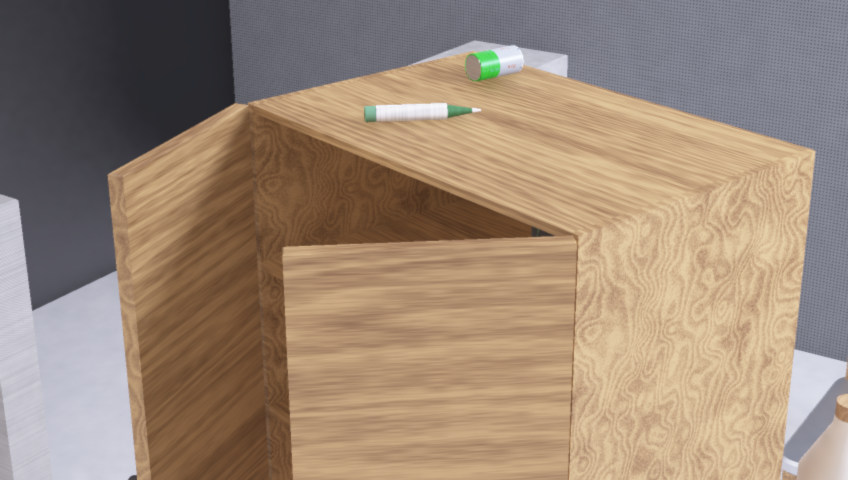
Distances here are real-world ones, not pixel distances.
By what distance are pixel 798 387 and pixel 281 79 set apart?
6.782 ft

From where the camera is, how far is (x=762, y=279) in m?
1.127

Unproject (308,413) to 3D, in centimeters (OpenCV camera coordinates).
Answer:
(-8.0, 12.1, 98.5)

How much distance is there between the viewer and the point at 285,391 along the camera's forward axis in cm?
137.2

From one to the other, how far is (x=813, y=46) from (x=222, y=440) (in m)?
2.936

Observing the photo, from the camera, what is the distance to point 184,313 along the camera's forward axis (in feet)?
3.922

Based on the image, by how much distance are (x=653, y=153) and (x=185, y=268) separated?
0.398m

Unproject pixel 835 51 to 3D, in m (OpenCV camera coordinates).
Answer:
(1.112, -0.510, 3.826)

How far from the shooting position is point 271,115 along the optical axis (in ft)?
4.027

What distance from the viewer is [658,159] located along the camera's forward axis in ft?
3.636

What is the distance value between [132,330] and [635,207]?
0.414m

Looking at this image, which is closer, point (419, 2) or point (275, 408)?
point (275, 408)

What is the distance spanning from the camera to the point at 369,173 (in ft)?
4.461

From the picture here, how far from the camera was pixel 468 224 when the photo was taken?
1.388 metres

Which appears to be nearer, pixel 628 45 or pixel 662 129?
pixel 662 129

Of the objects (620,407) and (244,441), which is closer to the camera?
(620,407)

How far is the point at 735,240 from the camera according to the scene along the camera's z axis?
108.7 centimetres
